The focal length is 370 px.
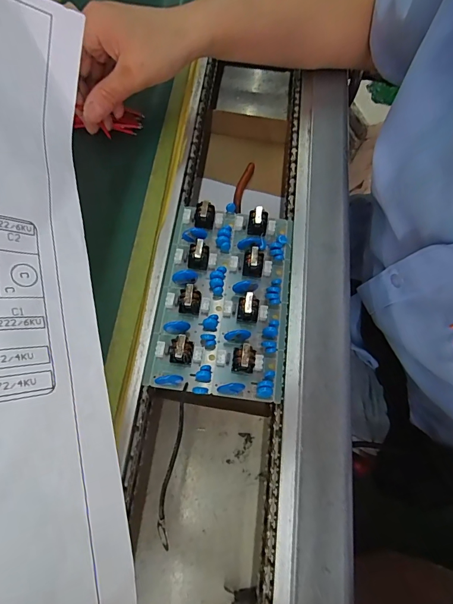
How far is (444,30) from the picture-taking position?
219 mm

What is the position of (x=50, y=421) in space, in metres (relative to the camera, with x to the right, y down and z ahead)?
(-0.071, 0.048, 0.150)

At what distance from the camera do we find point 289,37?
33.8 cm

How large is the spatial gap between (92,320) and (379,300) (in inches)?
9.54

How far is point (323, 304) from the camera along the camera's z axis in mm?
292

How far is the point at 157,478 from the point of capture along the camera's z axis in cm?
34.4

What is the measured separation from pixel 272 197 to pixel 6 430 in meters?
0.397

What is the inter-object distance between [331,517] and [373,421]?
20.0cm

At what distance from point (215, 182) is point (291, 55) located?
16.0 centimetres

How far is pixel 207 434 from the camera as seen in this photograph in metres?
0.357

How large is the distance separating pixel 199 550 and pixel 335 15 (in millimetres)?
489

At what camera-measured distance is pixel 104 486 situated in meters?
0.160

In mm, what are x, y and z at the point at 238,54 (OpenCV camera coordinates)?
(11, -224, 338)

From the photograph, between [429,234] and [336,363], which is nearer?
[429,234]

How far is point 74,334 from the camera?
0.556 feet

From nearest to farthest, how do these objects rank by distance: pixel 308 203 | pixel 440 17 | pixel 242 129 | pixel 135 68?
pixel 440 17, pixel 135 68, pixel 308 203, pixel 242 129

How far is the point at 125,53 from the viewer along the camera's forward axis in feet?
0.920

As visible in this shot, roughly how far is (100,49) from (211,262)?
0.595ft

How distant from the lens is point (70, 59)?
18.0 centimetres

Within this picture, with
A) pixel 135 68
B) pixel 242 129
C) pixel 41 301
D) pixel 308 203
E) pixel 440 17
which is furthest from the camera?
pixel 242 129

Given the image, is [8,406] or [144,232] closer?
[8,406]

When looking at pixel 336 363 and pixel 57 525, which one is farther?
pixel 336 363

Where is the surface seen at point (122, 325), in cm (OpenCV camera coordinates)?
(-7.6, 1.7, 27.2)
